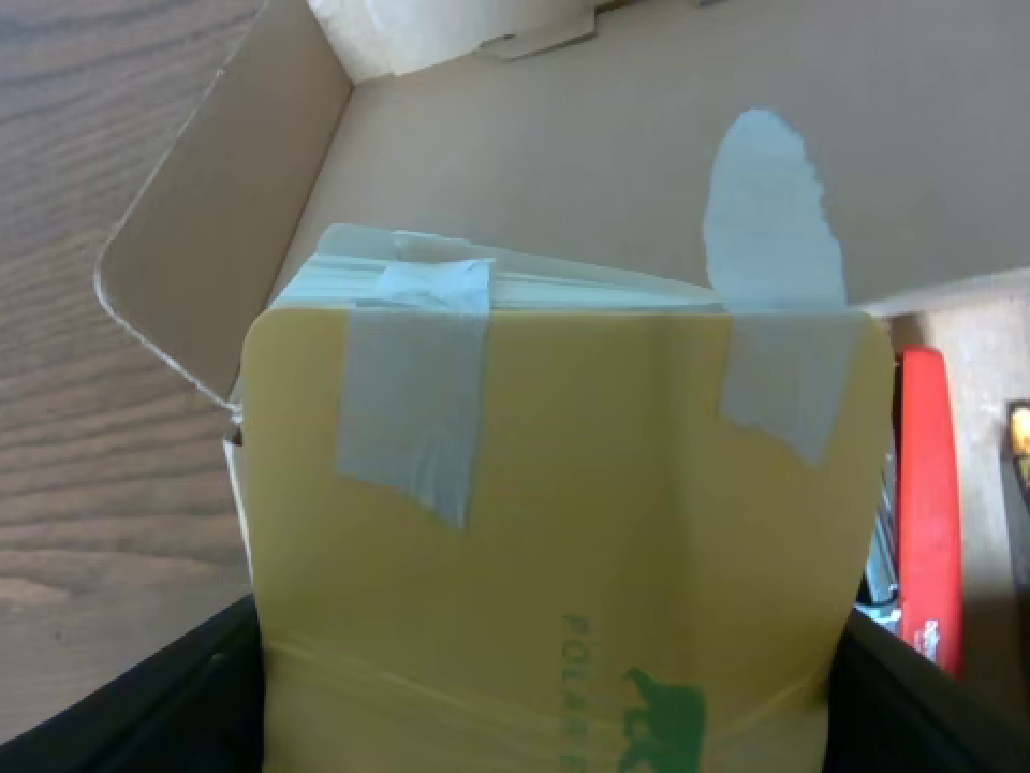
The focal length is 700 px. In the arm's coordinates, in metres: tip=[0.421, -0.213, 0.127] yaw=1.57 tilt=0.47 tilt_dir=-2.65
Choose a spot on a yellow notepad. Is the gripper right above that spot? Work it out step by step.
Yellow notepad: pixel (597, 632)
Spot straight below the gripper: (528, 634)
Error right in the picture ≈ 0.012 m
Error up in the picture ≈ 0.008 m
Picture right, in the arm's axes = (cos(yaw), sin(yaw)) = (cos(1.57), sin(1.57)) = (0.001, 1.000)
Picture up, in the arm's axes = (-sin(yaw), cos(yaw)) = (-1.000, 0.001)
Move = error right × picture right + error up × picture up = 0.012 × (0.001, 1.000) + 0.008 × (-1.000, 0.001) = (-0.008, 0.012) m
Goal = tip + move = (0.421, -0.213) + (-0.008, 0.012) = (0.413, -0.201) m
Distance to move = √((-0.008)² + 0.012²) = 0.014 m
Lined up (within 0.02 m)? 0.014 < 0.02, so yes
